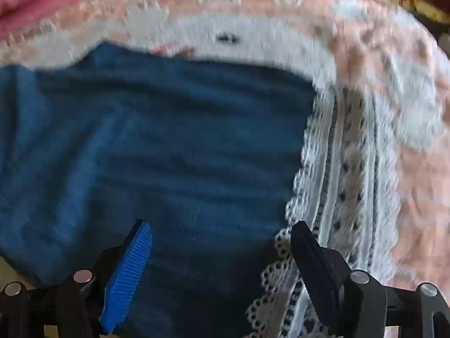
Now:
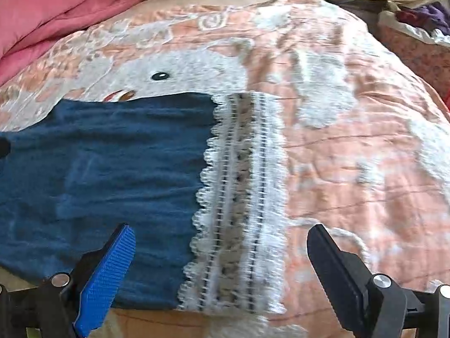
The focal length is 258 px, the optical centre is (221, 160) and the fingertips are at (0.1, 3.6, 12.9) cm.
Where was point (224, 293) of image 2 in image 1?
out of view
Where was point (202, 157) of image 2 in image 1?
[294, 155]
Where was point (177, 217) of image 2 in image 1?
[250, 233]
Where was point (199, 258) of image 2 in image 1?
[271, 297]
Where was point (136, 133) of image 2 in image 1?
[200, 100]
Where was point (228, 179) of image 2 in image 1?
[327, 195]
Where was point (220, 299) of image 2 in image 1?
out of view
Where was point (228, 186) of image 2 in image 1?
[328, 205]
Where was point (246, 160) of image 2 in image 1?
[354, 175]
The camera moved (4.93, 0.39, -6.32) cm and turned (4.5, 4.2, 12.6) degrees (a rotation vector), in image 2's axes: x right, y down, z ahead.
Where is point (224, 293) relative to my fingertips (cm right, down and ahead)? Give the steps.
Match in image 1: out of view, so can't triangulate
Estimated depth ≈ 14.3 cm
Right of the camera ≈ 0.2 cm
Down from the camera ≈ 8.1 cm
Offset = (right, down, depth) - fingertips = (0.2, 8.1, 14.3) - (0.1, 3.6, 12.9) = (0.1, 4.5, 1.4) cm
Between the fingers? no
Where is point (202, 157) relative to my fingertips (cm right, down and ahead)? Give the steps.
Match in image 1: (294, 155)
Lens distortion: small
With the camera's turn undone = (294, 155) rotated by (-4.5, -4.2, -12.6) degrees = (273, 162)
Disparity in x = 273 - 202 = 71 px
Pixels from centre = 273 - 221 = 52 px
Depth = (focal length * move right - pixels from centre * move ahead) / disparity = (258 * 4.93 - 52 * (-6.32)) / 71 = (1271.94 - (-328.64)) / 71 = 1600.58 / 71 = 22.5 cm
Right of the camera = (x - centre x) * depth / focal length = (202 - 221) * 22.5 / 258 = -1.7 cm
Down from the camera = (y - centre y) * depth / focal length = (157 - 160) * 22.5 / 258 = -0.3 cm
Offset = (right, down, depth) - fingertips = (-1.7, -0.3, 22.5) - (0.1, 3.6, 12.9) = (-1.8, -3.9, 9.6) cm
Between the fingers? no
